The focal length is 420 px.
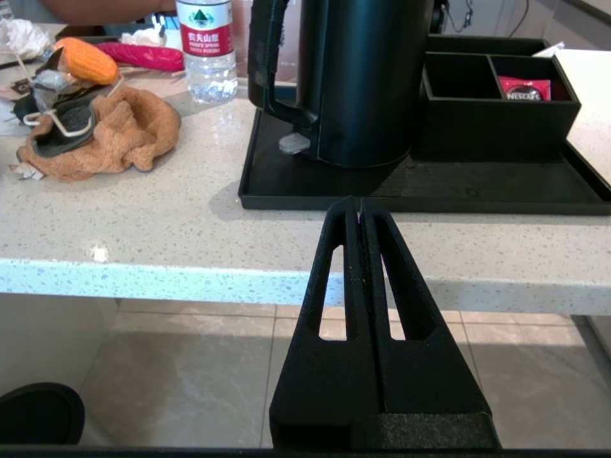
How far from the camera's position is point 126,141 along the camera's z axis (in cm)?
42.0

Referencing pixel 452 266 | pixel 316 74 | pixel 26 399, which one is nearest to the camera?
pixel 452 266

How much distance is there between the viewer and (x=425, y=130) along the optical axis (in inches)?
18.19

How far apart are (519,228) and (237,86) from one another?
423mm

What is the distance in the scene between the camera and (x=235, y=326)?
1.361 m

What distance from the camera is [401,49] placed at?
376 millimetres

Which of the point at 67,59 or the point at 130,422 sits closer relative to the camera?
the point at 67,59

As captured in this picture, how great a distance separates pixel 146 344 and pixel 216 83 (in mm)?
1019

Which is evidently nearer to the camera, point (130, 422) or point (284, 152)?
point (284, 152)

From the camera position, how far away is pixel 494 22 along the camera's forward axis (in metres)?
1.718

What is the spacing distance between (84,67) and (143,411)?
37.26 inches

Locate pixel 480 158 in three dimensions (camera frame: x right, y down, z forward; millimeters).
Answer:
(202, -81, 466)

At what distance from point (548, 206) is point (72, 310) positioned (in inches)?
47.05

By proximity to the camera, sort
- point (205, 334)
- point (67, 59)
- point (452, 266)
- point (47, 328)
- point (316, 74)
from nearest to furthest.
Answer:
point (452, 266) → point (316, 74) → point (67, 59) → point (47, 328) → point (205, 334)

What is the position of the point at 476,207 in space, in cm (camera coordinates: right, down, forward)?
(16.7, -2.1, 39.6)

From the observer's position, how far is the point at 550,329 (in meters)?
1.340

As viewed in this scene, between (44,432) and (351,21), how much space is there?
0.945 metres

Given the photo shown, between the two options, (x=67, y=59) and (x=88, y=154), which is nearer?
(x=88, y=154)

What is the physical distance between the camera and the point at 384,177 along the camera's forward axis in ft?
1.437

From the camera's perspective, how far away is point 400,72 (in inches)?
15.38

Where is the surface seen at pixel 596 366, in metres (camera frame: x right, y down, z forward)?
(0.916, 0.433, 1.237)

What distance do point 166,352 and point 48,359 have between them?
32.3cm

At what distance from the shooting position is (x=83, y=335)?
1205mm
